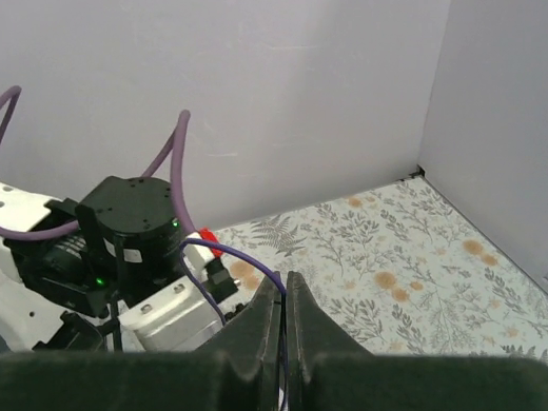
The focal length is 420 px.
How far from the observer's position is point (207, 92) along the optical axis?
73.2 cm

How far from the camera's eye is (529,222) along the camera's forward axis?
0.732 metres

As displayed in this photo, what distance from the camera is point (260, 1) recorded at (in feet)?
2.212

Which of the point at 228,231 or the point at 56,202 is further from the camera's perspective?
the point at 228,231

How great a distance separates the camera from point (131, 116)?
710 millimetres

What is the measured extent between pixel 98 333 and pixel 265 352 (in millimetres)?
542

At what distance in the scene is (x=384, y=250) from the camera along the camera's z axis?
2.620 ft

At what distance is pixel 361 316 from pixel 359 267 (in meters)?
0.111

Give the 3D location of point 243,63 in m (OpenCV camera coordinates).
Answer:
(-0.051, -0.242, 0.724)

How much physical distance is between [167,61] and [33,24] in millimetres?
184

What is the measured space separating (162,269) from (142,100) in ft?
1.573

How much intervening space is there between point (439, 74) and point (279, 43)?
37.0cm

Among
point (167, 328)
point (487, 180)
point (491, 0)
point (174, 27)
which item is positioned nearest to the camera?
point (167, 328)

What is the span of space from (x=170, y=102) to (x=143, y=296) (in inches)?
18.70

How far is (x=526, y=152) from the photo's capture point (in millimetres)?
708

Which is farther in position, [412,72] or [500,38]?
[412,72]

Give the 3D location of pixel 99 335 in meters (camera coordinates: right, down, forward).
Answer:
(-0.232, 0.173, 0.547)

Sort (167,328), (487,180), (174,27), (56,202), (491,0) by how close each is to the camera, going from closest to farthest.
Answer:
(167,328), (56,202), (174,27), (491,0), (487,180)

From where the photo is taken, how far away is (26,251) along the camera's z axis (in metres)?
0.328

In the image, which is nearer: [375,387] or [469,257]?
[375,387]

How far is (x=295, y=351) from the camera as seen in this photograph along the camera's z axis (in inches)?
3.03

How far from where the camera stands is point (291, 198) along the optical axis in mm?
942

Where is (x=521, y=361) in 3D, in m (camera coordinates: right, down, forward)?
(0.020, 0.013, 0.032)
